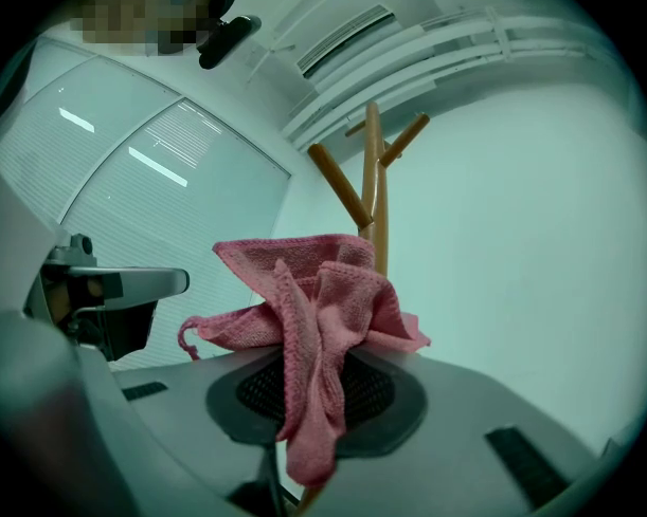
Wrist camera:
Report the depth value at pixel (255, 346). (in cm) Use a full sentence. From where the picture was taken, pixel (255, 346) is about 7.7 centimeters away.
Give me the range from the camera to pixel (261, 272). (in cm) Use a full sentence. In camera coordinates, pixel (261, 272) has a depth of 9.7 centimeters.
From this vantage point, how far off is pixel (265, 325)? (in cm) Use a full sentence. The distance from the camera to pixel (265, 325) is 8.2 centimeters.
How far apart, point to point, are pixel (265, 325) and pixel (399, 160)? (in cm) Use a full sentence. The distance separating pixel (265, 325) and pixel (399, 160) is roughly 110.1 centimeters.
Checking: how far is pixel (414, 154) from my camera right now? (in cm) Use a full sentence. In camera coordinates, pixel (414, 154) has a depth of 76.9 centimeters.
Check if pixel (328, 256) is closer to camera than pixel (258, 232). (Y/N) Y.
